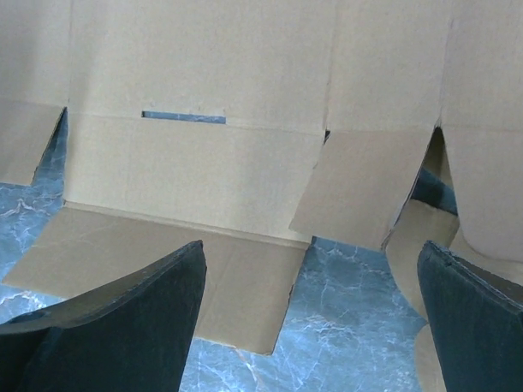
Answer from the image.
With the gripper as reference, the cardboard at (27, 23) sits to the left.
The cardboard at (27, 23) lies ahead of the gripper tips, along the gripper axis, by eighteen centimetres.
